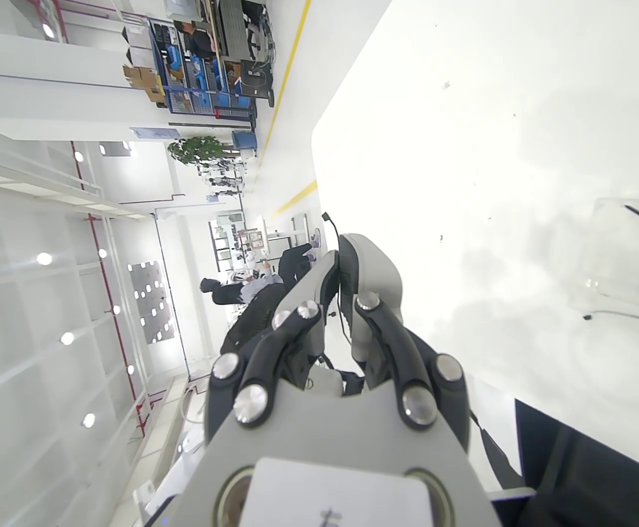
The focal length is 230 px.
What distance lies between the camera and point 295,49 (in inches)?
95.54

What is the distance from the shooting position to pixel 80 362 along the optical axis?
4.257 metres

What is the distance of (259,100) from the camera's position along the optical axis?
160.73 inches

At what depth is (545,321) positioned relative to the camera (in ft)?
0.789

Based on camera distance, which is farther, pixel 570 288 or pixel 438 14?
pixel 438 14

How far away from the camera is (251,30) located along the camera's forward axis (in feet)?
10.799

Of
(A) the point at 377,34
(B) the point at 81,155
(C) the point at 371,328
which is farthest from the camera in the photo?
(B) the point at 81,155

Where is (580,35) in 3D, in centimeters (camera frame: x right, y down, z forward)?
(19.8, -17.3, 18.0)

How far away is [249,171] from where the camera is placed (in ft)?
19.224

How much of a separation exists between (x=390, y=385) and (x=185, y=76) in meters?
5.389

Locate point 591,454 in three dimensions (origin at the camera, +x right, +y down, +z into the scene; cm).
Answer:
(54.8, 45.1, 47.4)

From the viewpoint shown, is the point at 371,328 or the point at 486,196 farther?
the point at 486,196

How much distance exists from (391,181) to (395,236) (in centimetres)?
10.6

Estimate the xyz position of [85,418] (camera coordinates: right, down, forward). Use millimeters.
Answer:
(-4553, 3093, 3960)

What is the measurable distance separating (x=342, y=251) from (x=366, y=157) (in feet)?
1.330

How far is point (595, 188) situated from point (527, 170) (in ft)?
0.181

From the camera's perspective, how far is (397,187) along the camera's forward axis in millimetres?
407

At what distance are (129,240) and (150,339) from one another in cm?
261.7

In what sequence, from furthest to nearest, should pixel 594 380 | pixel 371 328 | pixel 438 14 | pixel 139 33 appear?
1. pixel 139 33
2. pixel 438 14
3. pixel 594 380
4. pixel 371 328

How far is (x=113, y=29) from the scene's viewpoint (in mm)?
4201

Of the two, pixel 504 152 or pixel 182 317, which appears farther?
pixel 182 317

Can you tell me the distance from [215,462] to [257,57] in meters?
4.555

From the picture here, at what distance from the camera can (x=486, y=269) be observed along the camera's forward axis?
0.947ft
